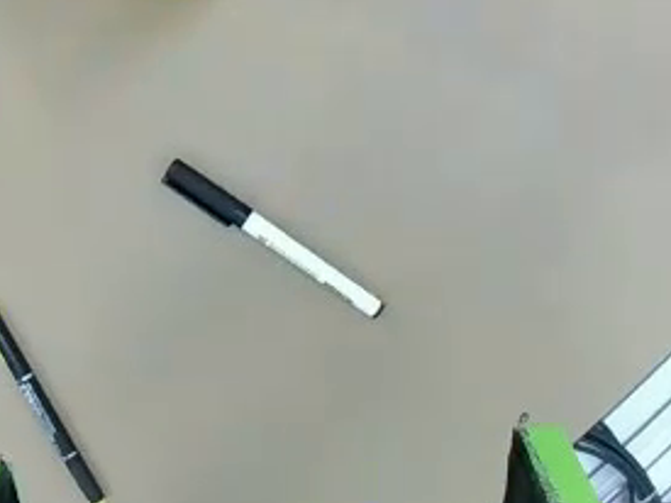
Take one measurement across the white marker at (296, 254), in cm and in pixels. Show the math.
Real size ~ 13.5 cm
Endpoints: (167, 169), (378, 309)
Size in the image = sqrt((378 - 167)**2 + (309 - 169)**2) = 253 px
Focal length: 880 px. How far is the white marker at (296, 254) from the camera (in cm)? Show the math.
Distance from the camera = focal length * real size / size in the image = 880 * 13.5 / 253 = 47.0 cm
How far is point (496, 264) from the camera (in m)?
0.460
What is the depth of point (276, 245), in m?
0.466
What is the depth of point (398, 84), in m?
0.461
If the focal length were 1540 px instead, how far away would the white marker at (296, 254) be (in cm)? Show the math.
Distance from the camera = focal length * real size / size in the image = 1540 * 13.5 / 253 = 82.2 cm
